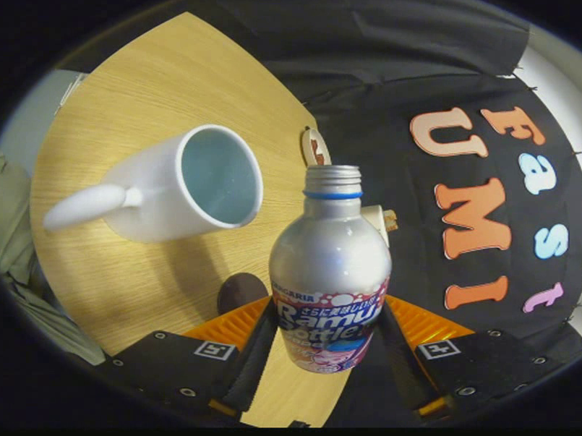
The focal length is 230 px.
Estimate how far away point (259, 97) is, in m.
0.407
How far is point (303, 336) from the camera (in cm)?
11.3
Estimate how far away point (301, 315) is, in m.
0.108
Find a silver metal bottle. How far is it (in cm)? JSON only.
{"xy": [330, 264], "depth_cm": 9.9}
